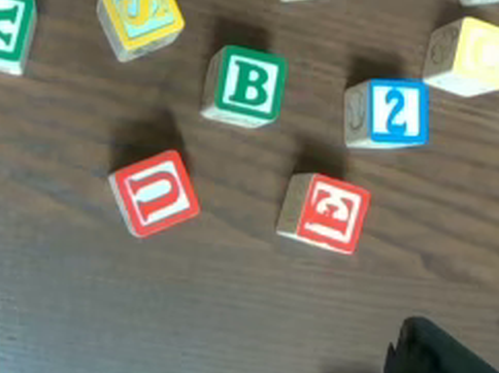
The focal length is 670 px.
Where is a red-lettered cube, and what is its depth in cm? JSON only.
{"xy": [155, 198], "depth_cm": 29.0}
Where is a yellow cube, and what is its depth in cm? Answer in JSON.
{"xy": [143, 19], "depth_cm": 29.8}
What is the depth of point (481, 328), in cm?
34.4
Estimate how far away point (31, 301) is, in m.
0.304
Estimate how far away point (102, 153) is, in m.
0.318
